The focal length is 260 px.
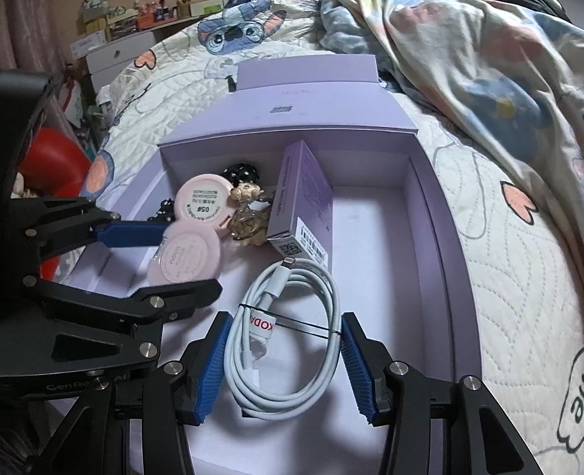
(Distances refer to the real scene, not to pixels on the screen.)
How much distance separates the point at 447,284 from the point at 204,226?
0.147m

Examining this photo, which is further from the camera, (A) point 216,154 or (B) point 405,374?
(A) point 216,154

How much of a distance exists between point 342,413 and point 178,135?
247 mm

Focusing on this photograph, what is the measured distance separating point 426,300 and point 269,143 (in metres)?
0.158

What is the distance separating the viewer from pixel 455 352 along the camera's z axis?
0.292ft

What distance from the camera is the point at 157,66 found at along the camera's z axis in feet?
1.503

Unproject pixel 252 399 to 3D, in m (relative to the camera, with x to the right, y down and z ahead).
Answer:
(-0.015, 0.064, 0.087)

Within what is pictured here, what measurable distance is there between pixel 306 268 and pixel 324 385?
6.0 cm

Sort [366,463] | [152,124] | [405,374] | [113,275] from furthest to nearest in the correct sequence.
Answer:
[152,124]
[113,275]
[366,463]
[405,374]

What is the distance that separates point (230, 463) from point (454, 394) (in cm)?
11.5

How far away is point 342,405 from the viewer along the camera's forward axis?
112mm

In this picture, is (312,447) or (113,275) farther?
(113,275)

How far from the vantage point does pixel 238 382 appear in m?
0.091

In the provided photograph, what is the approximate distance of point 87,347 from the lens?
6.4 cm

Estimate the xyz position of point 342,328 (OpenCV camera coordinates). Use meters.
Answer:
(0.022, 0.040, 0.107)

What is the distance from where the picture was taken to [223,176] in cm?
20.3

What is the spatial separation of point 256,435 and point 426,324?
0.112 meters

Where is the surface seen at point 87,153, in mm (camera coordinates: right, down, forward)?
(-1206, -521, 1123)

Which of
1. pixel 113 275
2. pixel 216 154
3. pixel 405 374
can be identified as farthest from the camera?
pixel 216 154

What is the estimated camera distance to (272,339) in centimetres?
14.1

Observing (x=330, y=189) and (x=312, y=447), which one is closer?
(x=312, y=447)

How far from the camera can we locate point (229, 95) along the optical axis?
1.106 feet

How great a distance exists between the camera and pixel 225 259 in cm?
18.1
